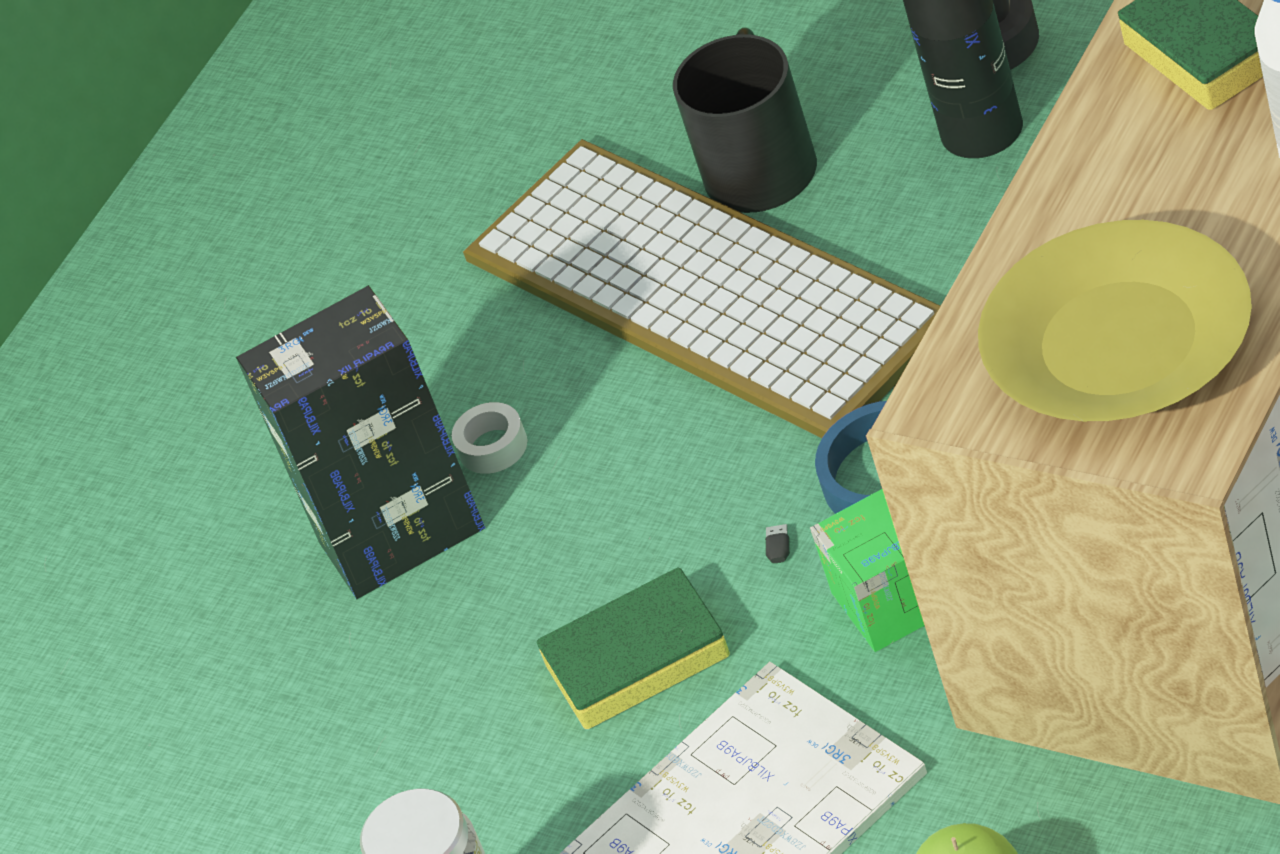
The depth of the keyboard @ [706, 288] is 3.14 meters.
The mug @ [745, 122] is at a depth of 3.14 meters.
The sponge @ [633, 648] has a depth from the camera of 2.92 meters.
The plug @ [777, 543] is at a depth of 2.97 meters.
In camera coordinates, the point at [46, 118] has a depth of 3.30 meters.
